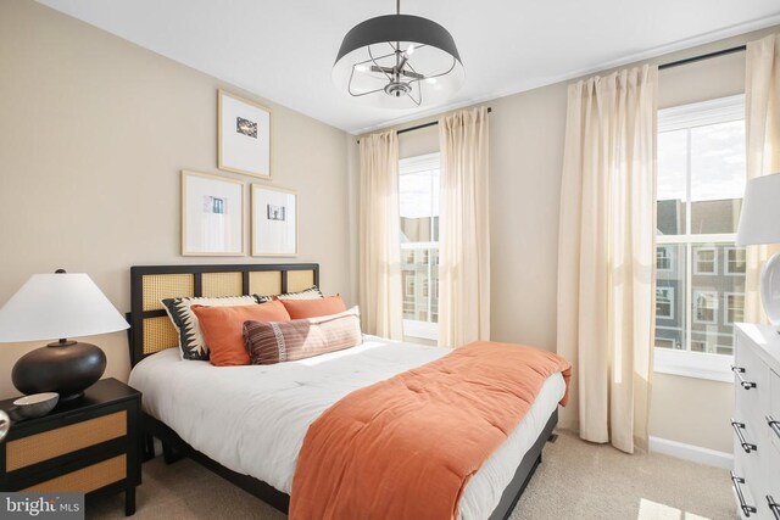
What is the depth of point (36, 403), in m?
1.64
